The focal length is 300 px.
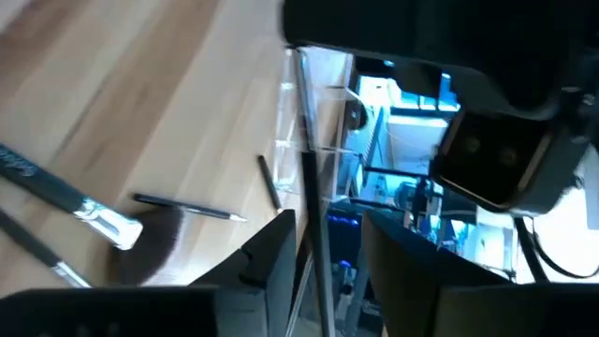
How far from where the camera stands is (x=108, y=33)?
0.546 feet

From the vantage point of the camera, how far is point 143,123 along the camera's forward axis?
19.5cm

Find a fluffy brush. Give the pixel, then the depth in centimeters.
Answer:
[144,237], 19.8 centimeters

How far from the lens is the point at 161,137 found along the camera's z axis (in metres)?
0.21

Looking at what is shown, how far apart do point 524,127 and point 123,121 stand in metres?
0.21

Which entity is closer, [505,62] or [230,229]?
[505,62]

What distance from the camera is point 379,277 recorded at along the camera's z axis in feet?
0.29

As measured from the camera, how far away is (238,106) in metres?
0.28

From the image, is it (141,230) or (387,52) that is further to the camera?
(141,230)

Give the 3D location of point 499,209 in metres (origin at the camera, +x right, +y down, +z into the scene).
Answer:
(0.088, 0.018, 0.137)

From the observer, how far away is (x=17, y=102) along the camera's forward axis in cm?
13.5

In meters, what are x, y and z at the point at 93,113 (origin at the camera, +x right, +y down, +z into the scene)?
(-0.117, -0.030, 0.165)

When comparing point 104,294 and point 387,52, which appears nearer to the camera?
point 104,294

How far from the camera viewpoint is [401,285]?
7.4cm

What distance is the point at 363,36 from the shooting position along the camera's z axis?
0.08 metres

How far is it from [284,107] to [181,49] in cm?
16.2

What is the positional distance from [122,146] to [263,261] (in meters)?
0.16

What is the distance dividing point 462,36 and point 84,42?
6.96 inches
